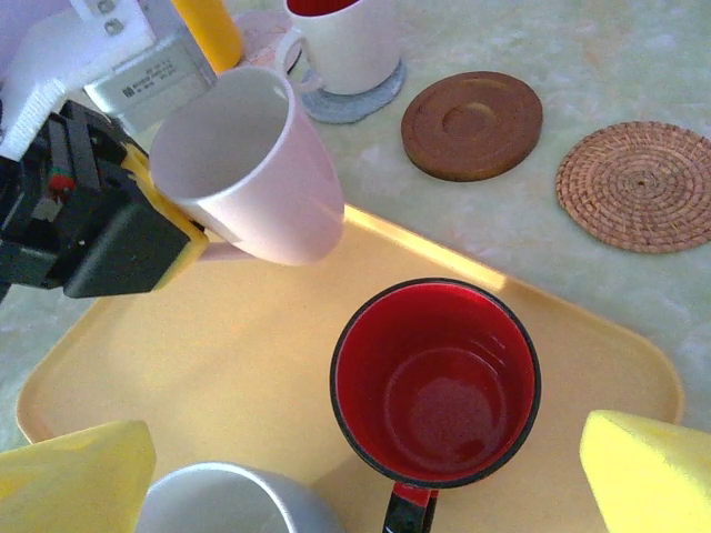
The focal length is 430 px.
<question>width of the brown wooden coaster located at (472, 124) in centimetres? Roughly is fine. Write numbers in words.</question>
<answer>Eleven centimetres.</answer>
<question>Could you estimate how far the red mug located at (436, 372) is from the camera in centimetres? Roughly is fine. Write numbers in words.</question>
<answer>Twenty-six centimetres.</answer>
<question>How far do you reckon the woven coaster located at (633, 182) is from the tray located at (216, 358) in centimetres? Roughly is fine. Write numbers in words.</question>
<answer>Thirty-one centimetres.</answer>
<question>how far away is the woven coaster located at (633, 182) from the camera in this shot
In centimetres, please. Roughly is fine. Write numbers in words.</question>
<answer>Twenty-nine centimetres.</answer>
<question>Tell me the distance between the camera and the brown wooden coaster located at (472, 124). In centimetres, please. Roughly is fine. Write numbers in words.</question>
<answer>Thirty-five centimetres.</answer>
